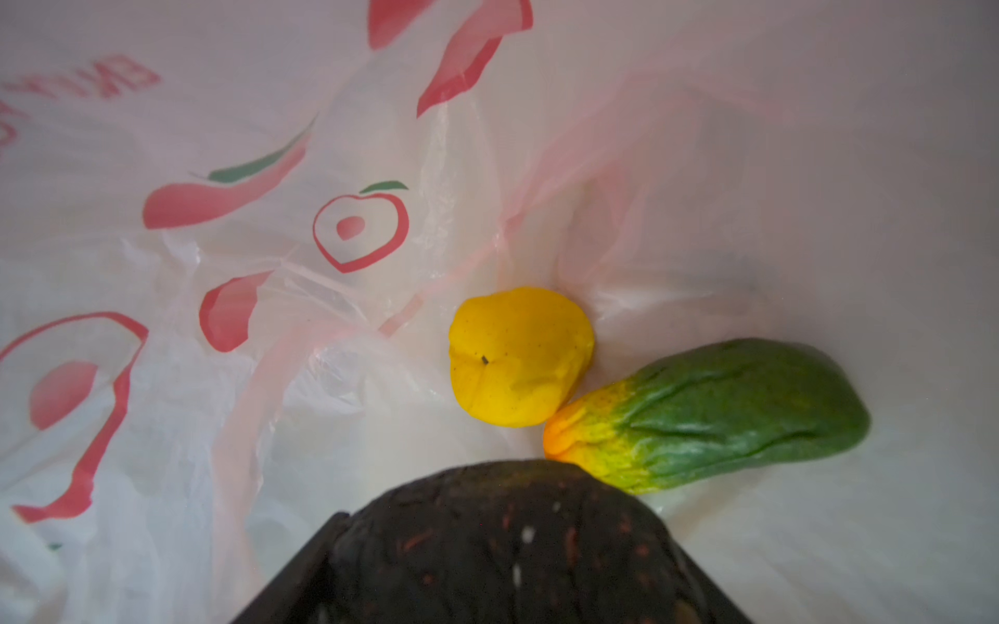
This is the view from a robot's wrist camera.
<question>Where in 3D space is the lemon, relative to the camera? Use the camera axes x forward, y left, z up and give the answer in mm.</question>
<answer>174, -14, -15</answer>
